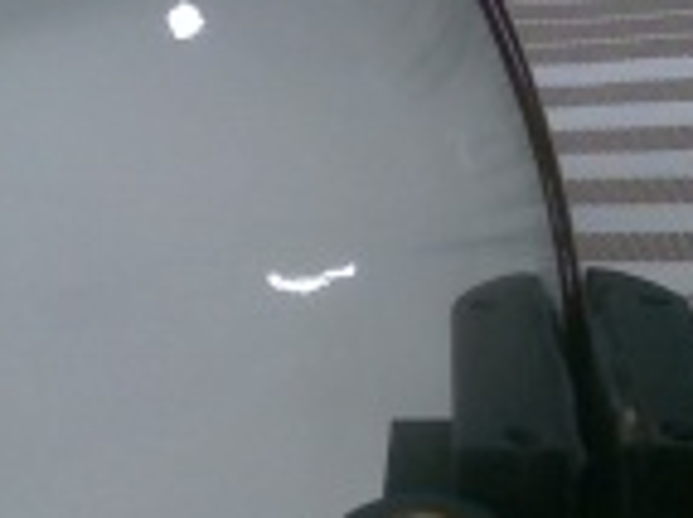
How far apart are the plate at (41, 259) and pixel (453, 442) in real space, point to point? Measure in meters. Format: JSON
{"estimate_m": 0.116}

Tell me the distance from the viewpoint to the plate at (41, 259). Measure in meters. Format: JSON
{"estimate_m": 0.178}

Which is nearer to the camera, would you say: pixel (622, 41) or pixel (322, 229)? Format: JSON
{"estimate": "pixel (322, 229)"}

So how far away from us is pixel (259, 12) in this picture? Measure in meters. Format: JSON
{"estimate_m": 0.145}

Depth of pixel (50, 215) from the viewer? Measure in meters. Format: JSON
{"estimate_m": 0.176}

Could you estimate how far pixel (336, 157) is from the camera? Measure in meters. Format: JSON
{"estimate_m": 0.143}

